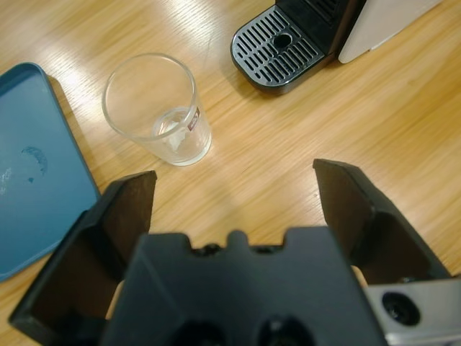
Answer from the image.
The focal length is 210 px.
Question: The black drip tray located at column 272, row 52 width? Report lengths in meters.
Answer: 0.076

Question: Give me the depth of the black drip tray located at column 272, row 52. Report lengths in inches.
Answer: 8.7

